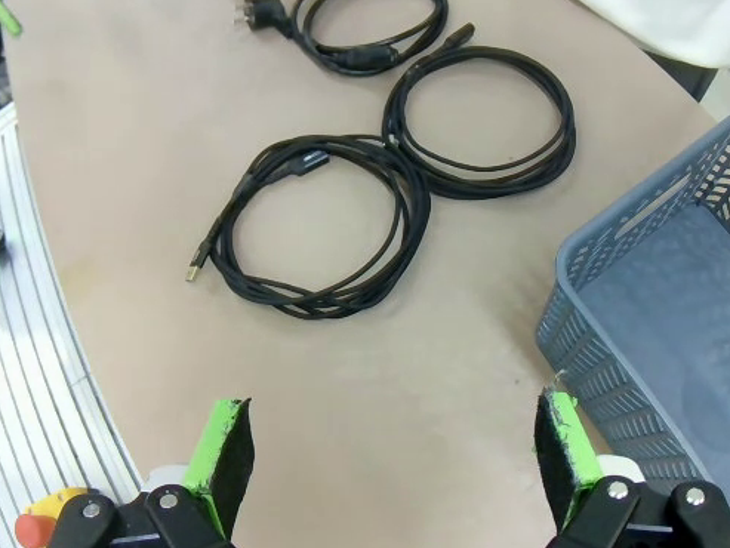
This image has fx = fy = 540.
which is nearer, the spot at pixel [582, 285] or the USB-tipped coil at [302, 160]
The spot at pixel [582, 285]
which is nearer, the spot at pixel [607, 513] or the spot at pixel [325, 214]
The spot at pixel [607, 513]
distance from camera to the round-plug coil at [367, 49] (millimetres)? No need to be exact.
455mm
Is distance camera to the spot at pixel [202, 202] smaller than 1000mm? True or false?
True
I'd like the distance from the camera to the spot at pixel [8, 339]. Give it in millimetres. No need to be exact.
591mm
What distance separates the round-plug coil at [367, 49] from the USB-tipped coil at [302, 160] (millimetres)? No need to be exact.
120mm
Depth to the spot at pixel [299, 114], please. Give it in millimetres. No need to be exact.
474mm
What's the distance to the spot at pixel [705, 6] from the camera position (millimetres)? No need to be exact.
387mm
